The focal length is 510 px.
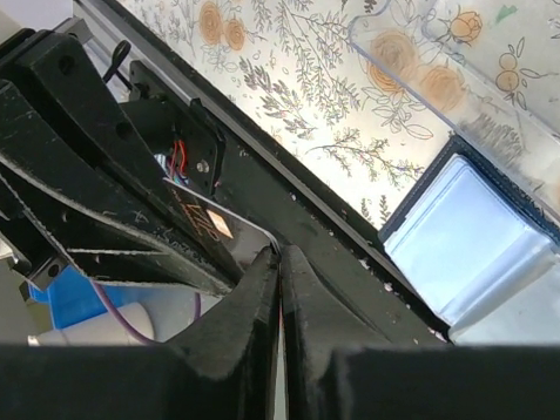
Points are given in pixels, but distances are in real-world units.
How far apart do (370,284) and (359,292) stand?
0.054 ft

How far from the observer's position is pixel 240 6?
43.0 centimetres

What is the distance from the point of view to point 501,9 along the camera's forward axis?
0.261 m

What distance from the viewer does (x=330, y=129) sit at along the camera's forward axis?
15.14 inches

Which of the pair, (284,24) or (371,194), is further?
(284,24)

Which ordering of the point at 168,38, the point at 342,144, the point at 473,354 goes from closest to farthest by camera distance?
1. the point at 473,354
2. the point at 342,144
3. the point at 168,38

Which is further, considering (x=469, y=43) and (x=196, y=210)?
(x=469, y=43)

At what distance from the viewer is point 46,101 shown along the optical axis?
19.1 cm

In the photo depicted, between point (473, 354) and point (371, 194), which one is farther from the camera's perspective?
point (371, 194)

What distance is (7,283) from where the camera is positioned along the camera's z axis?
8.725 feet

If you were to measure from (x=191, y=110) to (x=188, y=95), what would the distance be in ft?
0.062

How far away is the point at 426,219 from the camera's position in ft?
1.068

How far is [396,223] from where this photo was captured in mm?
355

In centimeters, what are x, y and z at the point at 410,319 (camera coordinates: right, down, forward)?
(9.5, 7.9, 37.1)

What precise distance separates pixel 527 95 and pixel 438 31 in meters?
0.065

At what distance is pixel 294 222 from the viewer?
17.67 inches

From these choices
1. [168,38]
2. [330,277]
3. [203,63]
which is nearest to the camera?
[330,277]

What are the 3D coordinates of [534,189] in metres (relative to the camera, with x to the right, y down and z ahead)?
(0.139, -0.011, 0.274)

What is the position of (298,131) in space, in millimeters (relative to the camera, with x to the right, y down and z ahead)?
(16, -64, 415)

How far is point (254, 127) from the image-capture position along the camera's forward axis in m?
0.462

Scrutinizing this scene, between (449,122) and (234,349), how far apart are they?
0.867 feet

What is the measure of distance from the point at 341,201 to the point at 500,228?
0.449 ft

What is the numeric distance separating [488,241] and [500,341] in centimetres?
5.9
